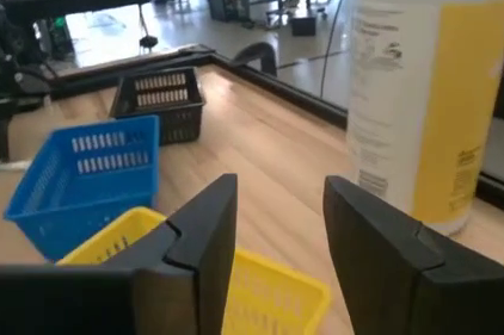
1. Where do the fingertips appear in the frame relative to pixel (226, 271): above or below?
above
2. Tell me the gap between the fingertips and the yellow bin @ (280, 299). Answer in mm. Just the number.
148
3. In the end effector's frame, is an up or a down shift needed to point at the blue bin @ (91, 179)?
down
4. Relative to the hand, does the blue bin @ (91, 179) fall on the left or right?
left
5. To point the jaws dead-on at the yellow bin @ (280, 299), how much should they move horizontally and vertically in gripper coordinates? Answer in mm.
right: 6, down: 123
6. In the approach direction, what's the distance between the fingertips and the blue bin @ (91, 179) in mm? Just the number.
274
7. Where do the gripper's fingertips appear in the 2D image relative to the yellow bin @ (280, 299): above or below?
above
